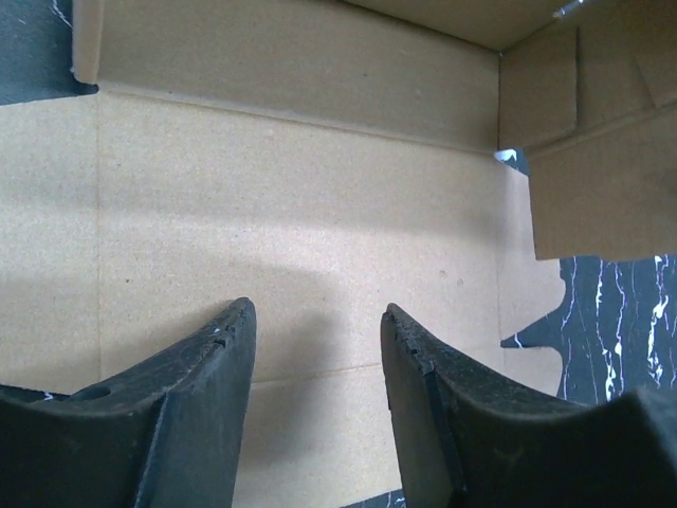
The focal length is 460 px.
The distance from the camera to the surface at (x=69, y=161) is 0.124 m.
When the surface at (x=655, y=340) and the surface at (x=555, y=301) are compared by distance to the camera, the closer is the surface at (x=555, y=301).
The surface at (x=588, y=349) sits 0.260 m from the camera.
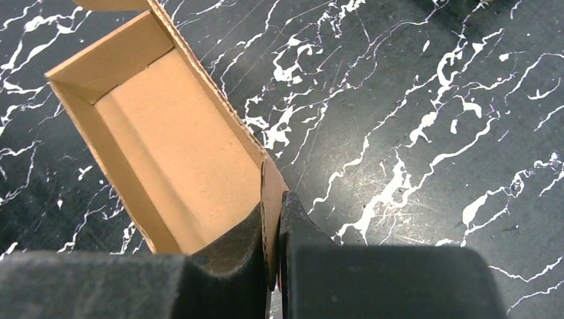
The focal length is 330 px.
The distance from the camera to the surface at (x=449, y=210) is 0.242 m.
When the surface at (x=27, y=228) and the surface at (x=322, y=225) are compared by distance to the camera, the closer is the surface at (x=322, y=225).
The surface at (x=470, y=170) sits 0.243 m from the camera.
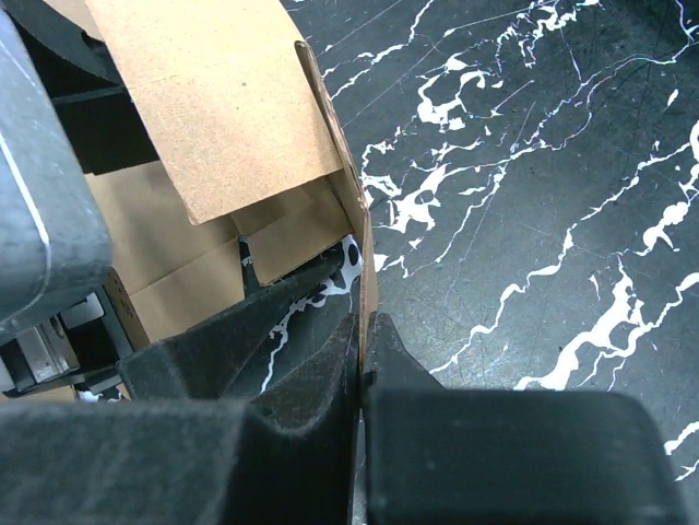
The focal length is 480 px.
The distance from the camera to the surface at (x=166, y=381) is 0.104 m.
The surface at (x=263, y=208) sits 0.226 m from the camera.
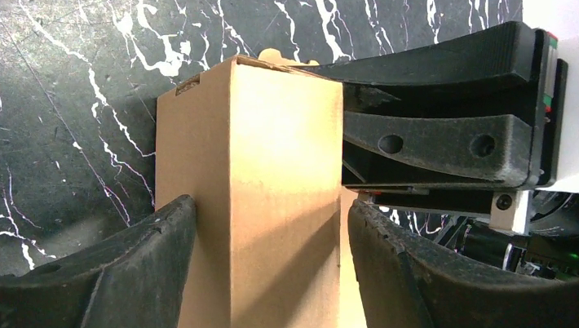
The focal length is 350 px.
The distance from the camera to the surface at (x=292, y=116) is 0.133 m.
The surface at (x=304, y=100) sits 0.136 m from the camera.
